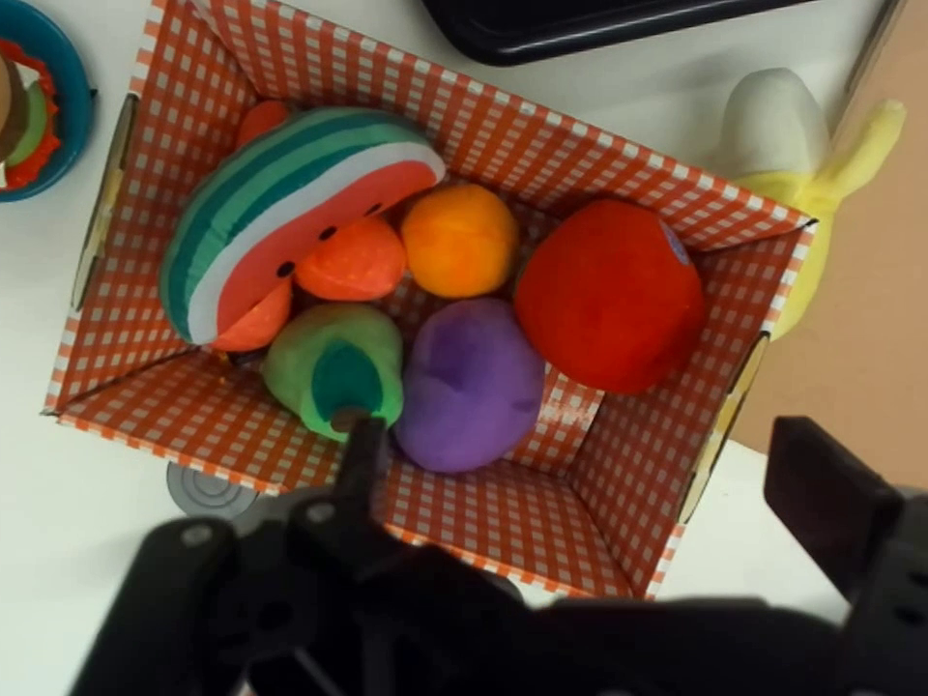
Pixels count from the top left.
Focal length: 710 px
1. Looking at the picture, what's the actual width of the red plush located at column 611, row 296? No need to be exact. Use a full sentence.
For the red plush located at column 611, row 296, the width is 7 cm.
2. how far between the red plush located at column 611, row 296 and the watermelon plush located at column 299, row 213
No need to be exact. Use a full sentence.
The watermelon plush located at column 299, row 213 lies at a distance from the red plush located at column 611, row 296 of about 13 cm.
3. What's the distance to the red plush located at column 611, row 296 from the camera position? No need to be exact. Use a full sentence.
Seen from the camera, the red plush located at column 611, row 296 lies at a depth of 28 cm.
4. distance camera the red-checked basket
No need to be exact. Use a full sentence.
In this image, the depth of the red-checked basket is roughly 32 cm.
5. How far back from the lens is the watermelon plush located at column 299, row 213? No need to be exact. Use a full sentence.
The estimated depth of the watermelon plush located at column 299, row 213 from the camera is 26 cm.
